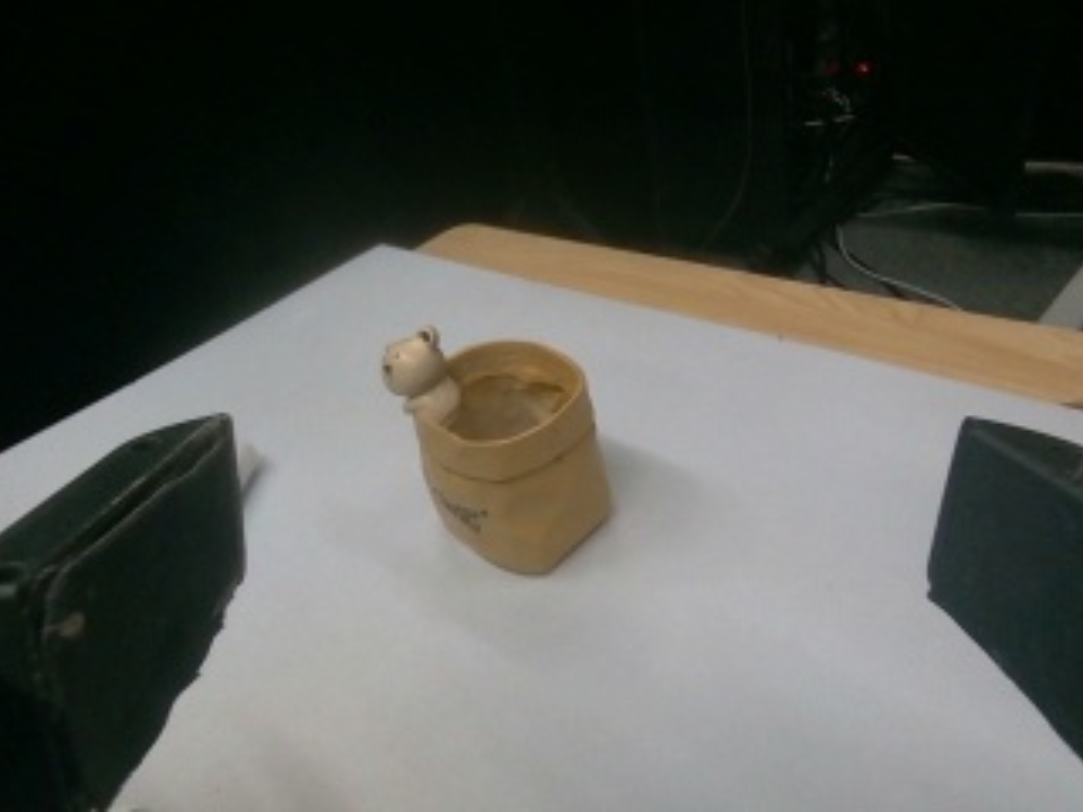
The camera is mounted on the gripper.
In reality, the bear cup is eight centimetres wide.
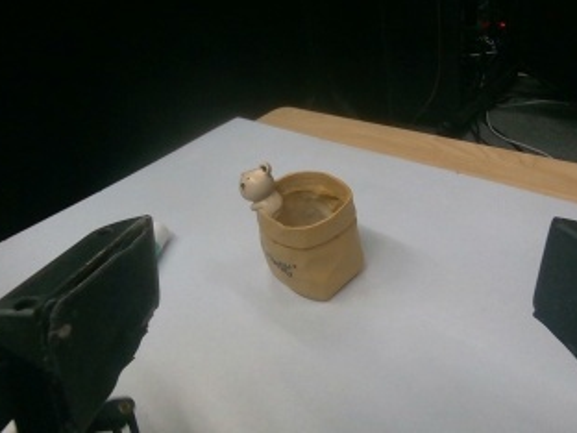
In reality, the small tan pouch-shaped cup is eight centimetres wide.
